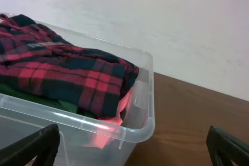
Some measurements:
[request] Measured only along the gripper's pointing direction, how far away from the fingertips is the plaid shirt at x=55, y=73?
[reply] 108 millimetres
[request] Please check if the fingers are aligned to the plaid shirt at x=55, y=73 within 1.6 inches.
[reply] no
